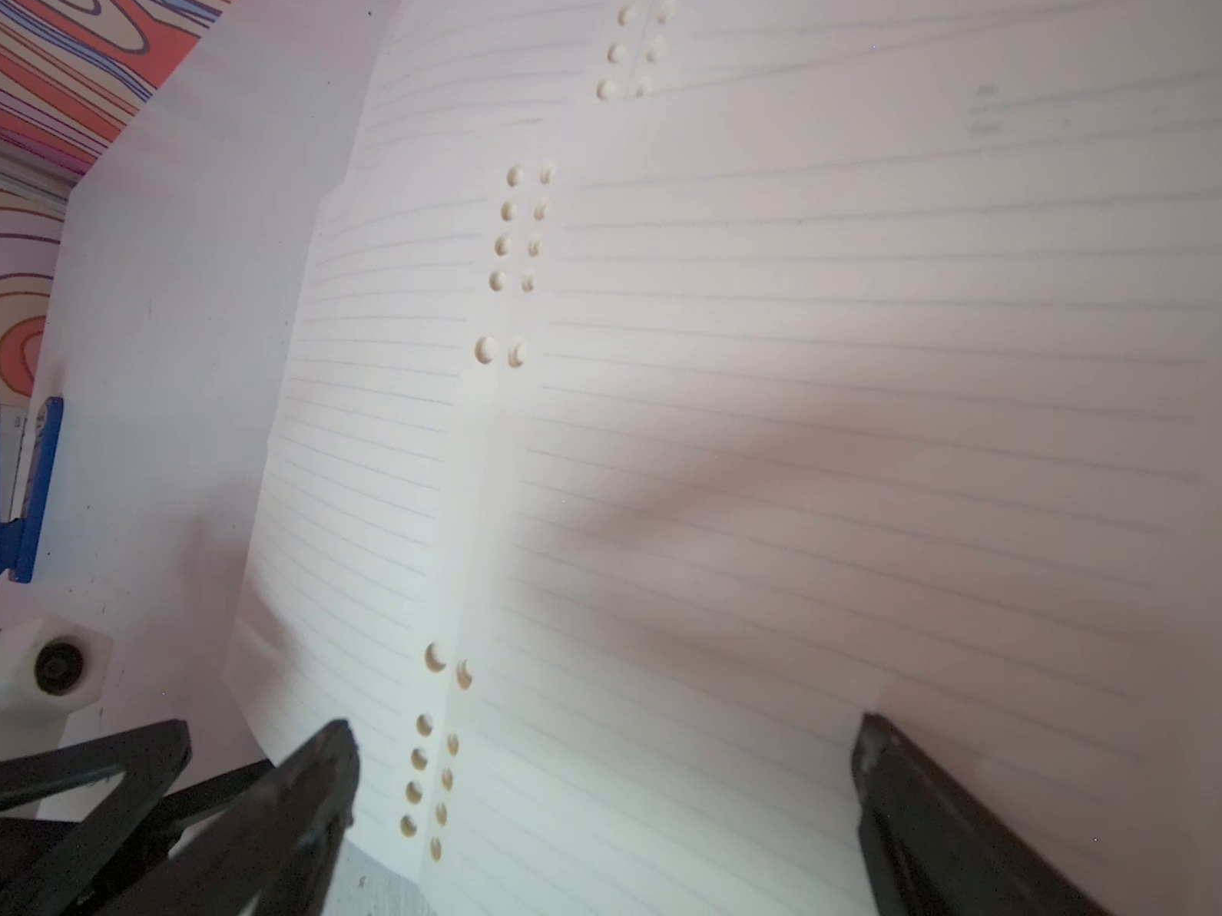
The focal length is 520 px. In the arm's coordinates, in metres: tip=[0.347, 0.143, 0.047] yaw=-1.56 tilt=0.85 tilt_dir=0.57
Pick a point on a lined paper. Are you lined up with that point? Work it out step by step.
Lined paper: pixel (817, 472)
Spot straight below the gripper: (687, 712)
Gap right in the image ~ 0.035 m
Gap up in the image ~ 0.050 m
Image right, in the arm's axes = (cos(yaw), sin(yaw)) = (cos(-1.56), sin(-1.56)) = (0.011, -1.000)
Image up, in the arm's axes = (-sin(yaw), cos(yaw)) = (1.000, 0.011)
Move = gap right * image right + gap up * image up = 0.035 * (0.011, -1.000) + 0.050 * (1.000, 0.011) = (0.050, -0.034) m
Target = tip + move = (0.347, 0.143) + (0.050, -0.034) = (0.397, 0.109) m
Length of the move = sqrt(0.050**2 + (-0.034)**2) = 0.060 m
Lined up (within 0.02 m)? 0.060 >= 0.02, so no
